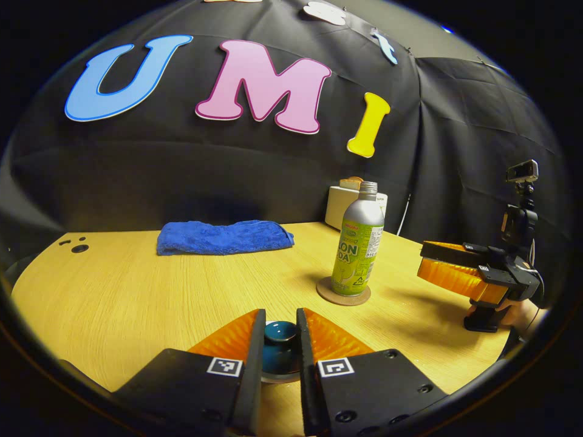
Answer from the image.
farther from camera: the teal glazed teacup lid seen at (280, 335) than the folded blue towel seen at (225, 237)?
no
farther from camera: the pale wood-grain worktop seen at (136, 291) than pixel (181, 321)?
yes
farther from camera: pixel (183, 342) than pixel (161, 107)?
no
farther from camera: pixel (279, 119) than pixel (415, 166)?
no
farther from camera: pixel (215, 309) than pixel (262, 138)?
no
